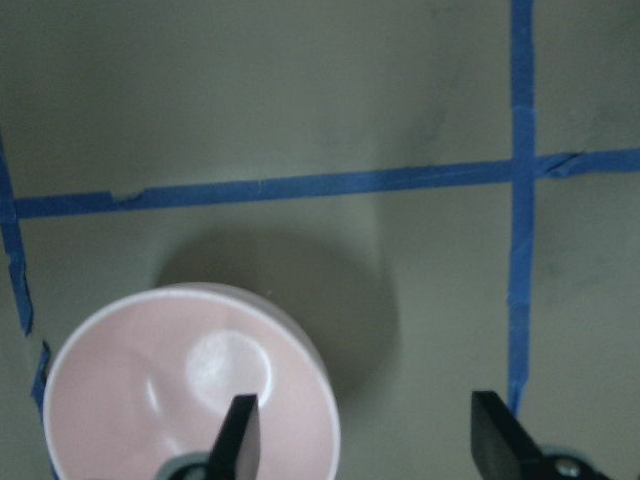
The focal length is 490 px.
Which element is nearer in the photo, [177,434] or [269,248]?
[269,248]

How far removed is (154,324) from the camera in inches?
9.19

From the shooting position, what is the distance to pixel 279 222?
22.7 centimetres

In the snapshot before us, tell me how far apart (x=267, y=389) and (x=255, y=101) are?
13.7 cm

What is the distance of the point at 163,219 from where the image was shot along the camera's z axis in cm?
23.1

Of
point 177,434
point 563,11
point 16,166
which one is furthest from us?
point 177,434

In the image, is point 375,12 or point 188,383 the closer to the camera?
point 375,12

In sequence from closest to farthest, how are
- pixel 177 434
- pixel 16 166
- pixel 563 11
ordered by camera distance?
pixel 563 11
pixel 16 166
pixel 177 434

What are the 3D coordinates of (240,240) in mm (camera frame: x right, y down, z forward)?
(-37, 0, 230)

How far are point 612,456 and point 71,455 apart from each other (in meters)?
0.253

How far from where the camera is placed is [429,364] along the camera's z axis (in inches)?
9.31

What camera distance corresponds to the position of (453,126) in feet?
0.696

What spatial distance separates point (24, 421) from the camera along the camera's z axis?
261 millimetres

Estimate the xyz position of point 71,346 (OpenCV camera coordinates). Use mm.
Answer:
(-96, 41, 190)

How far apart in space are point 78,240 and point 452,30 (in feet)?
0.644

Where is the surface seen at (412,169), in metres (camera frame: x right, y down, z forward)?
(0.042, -0.032, 0.217)

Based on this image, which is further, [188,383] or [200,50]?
[188,383]

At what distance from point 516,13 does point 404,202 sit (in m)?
0.091

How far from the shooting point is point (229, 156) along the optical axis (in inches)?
8.75

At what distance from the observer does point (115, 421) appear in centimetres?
22.4

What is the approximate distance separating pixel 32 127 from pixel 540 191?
233mm

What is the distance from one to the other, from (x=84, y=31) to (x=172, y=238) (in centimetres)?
9.9

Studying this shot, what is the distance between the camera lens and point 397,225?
8.79 inches
